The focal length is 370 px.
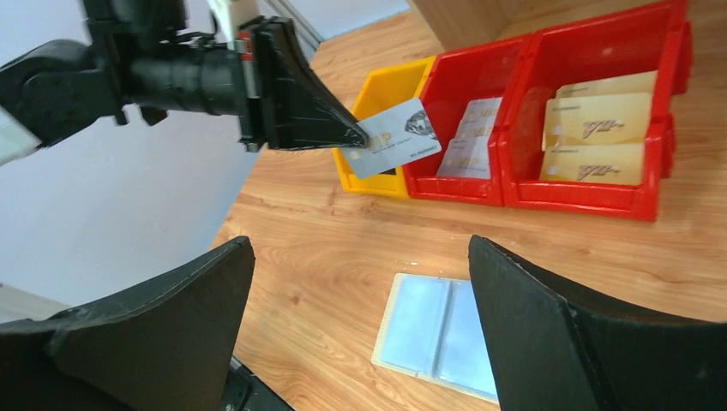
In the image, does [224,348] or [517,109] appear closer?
[224,348]

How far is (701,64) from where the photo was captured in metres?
0.335

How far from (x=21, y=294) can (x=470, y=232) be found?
0.752 m

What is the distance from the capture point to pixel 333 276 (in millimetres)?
507

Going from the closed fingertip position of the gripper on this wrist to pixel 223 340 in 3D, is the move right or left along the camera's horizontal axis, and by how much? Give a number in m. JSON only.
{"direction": "left", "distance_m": 0.038}

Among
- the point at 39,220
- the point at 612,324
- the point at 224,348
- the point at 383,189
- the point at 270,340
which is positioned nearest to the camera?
the point at 612,324

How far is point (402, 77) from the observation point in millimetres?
516

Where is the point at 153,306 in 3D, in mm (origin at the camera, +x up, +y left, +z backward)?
(-23, 46, -81)

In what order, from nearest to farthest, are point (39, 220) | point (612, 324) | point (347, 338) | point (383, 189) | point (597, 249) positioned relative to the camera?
1. point (612, 324)
2. point (597, 249)
3. point (347, 338)
4. point (383, 189)
5. point (39, 220)

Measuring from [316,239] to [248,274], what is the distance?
0.426 meters

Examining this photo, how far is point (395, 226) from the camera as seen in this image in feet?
1.570

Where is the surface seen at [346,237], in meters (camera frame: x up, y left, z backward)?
(-0.049, 0.018, -0.528)

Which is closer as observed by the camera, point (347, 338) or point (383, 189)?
point (347, 338)

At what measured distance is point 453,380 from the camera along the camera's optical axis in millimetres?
334

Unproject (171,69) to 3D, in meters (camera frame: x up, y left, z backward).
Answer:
(0.106, 0.148, -0.288)

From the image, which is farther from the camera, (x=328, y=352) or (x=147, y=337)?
(x=328, y=352)

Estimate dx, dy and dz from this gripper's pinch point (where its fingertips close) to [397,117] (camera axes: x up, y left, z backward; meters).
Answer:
(0.092, -0.038, -0.167)

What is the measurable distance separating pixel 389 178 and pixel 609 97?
0.242 m

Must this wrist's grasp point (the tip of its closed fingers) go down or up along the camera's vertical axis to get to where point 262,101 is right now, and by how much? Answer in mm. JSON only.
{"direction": "up", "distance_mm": 100}

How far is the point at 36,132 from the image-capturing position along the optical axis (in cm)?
27.7

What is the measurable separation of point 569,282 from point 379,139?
0.813ft

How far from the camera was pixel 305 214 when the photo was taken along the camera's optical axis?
2.031 ft

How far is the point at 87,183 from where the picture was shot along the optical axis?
67.8cm

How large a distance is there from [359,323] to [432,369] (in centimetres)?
11.7

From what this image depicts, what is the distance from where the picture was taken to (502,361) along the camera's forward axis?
11.4 cm

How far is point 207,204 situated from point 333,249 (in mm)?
428

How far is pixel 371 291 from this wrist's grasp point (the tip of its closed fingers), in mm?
317
